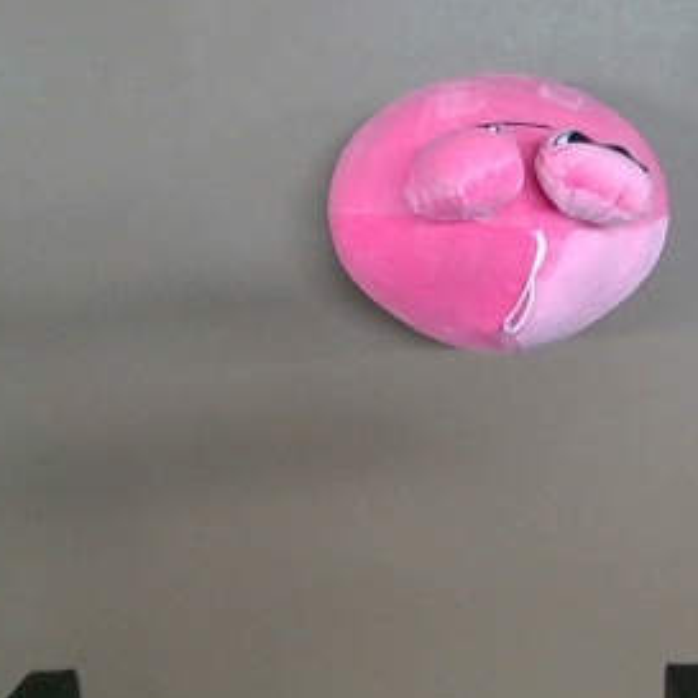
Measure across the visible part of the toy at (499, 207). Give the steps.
Actual size: about 14.6 cm
Edges: (499, 75), (499, 349)
Size in pixels = 349 - 75 = 274 px
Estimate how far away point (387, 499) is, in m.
0.672
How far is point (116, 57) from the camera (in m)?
0.613
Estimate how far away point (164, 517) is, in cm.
67.7
